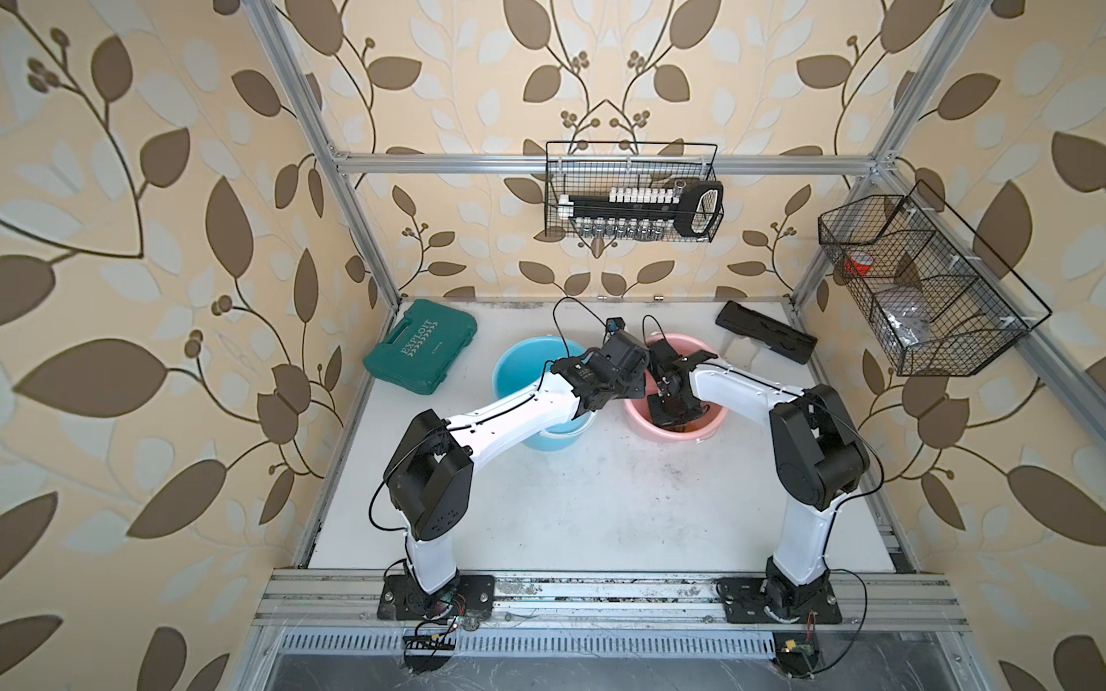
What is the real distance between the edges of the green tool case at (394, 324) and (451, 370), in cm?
22.1
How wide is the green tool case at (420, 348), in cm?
24.7
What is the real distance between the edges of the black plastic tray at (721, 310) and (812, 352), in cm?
24.8
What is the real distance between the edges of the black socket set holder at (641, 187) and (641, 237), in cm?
10.4
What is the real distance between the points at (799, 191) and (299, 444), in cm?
122.8
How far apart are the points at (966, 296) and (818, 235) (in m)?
0.278
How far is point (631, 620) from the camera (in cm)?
73.6
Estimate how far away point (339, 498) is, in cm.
88.3
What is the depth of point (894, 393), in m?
0.906
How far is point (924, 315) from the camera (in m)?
0.750
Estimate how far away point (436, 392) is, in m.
1.037
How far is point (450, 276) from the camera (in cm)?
120.7
